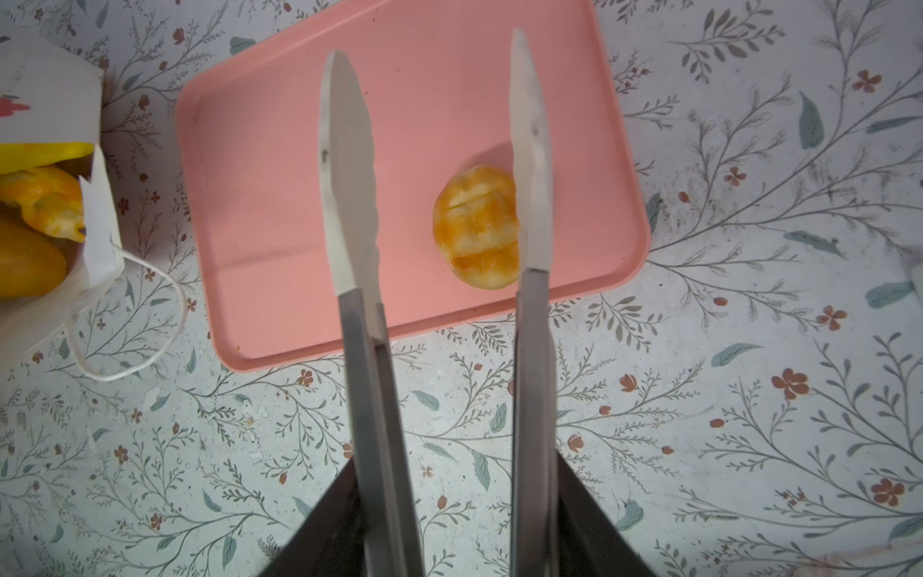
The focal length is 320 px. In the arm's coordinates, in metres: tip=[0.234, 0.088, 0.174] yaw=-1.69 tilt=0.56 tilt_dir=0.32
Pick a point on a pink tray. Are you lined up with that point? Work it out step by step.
Pink tray: at (428, 51)
Spot straight below the gripper: (510, 357)
Offset right in the image ~ -0.063 m
Offset up in the image ~ 0.234 m
Image right, in the arm's axes = (cos(yaw), sin(yaw)) = (cos(-1.69), sin(-1.69)) = (-0.119, -0.993)
Image up, in the arm's axes = (-sin(yaw), cos(yaw)) = (0.993, -0.119)
Move = offset right * image right + offset up * image up = -0.063 * (-0.119, -0.993) + 0.234 * (0.993, -0.119) = (0.240, 0.035) m
Target = tip + move = (0.234, 0.088) + (0.240, 0.035) = (0.474, 0.123) m
Length of the move = sqrt(0.240**2 + 0.035**2) = 0.243 m
Lined up (within 0.02 m)? 0.243 >= 0.02, so no
